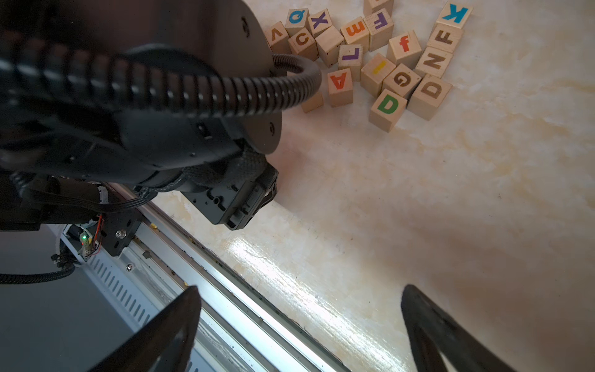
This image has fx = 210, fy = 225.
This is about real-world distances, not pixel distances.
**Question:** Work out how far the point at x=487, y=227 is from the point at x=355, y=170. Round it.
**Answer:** Roughly 0.14 m

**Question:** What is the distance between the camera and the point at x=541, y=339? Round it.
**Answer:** Roughly 0.19 m

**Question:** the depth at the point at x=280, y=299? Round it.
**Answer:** Roughly 0.25 m

